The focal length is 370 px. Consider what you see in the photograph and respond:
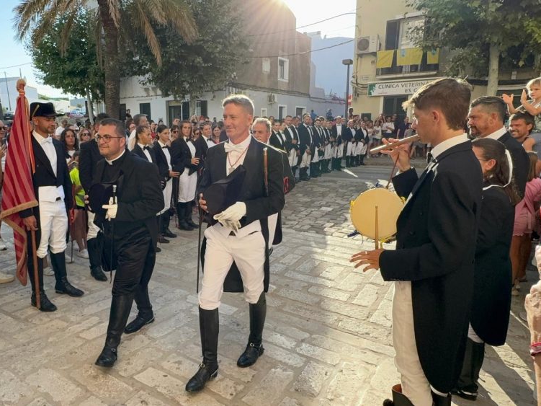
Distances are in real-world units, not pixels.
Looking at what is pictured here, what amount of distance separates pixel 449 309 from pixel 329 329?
200 centimetres

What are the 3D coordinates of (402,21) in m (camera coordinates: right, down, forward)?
(6.60, -9.06, 18.75)

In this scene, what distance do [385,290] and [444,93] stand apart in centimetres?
323

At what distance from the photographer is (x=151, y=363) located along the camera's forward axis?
316 centimetres

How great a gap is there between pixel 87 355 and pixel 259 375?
1.54 m

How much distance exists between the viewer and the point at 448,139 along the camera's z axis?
1.93m

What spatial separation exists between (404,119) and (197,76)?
1037cm

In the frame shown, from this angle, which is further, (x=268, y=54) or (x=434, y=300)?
(x=268, y=54)

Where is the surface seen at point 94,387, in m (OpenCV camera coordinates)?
(-1.36, 1.42, 2.84)

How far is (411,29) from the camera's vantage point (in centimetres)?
1826

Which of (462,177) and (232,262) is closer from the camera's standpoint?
(462,177)

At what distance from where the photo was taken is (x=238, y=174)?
2.88m

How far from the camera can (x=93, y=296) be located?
443 cm

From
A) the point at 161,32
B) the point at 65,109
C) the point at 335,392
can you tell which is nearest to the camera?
the point at 335,392

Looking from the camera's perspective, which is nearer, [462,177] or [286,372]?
[462,177]

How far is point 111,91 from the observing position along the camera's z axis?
11867 millimetres

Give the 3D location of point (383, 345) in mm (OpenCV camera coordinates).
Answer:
(1051, 1327, 3477)

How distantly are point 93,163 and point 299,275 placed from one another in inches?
123

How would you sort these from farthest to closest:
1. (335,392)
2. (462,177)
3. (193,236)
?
(193,236)
(335,392)
(462,177)

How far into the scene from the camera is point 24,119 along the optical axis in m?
3.90

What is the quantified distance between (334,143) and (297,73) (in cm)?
1647

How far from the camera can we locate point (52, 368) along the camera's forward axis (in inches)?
120

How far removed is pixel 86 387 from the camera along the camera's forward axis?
2839mm
